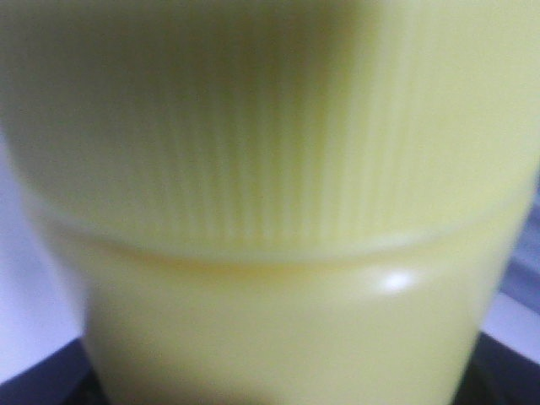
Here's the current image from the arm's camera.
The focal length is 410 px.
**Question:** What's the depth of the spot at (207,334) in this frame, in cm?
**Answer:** Depth: 6 cm.

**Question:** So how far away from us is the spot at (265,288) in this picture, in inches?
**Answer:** 3 in.

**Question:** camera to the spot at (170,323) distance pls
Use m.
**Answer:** Estimated at 0.07 m.

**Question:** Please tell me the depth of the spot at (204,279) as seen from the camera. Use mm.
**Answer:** The camera is 91 mm from the spot at (204,279).

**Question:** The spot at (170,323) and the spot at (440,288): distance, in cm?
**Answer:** About 5 cm.

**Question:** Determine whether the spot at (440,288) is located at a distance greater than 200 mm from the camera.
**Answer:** No

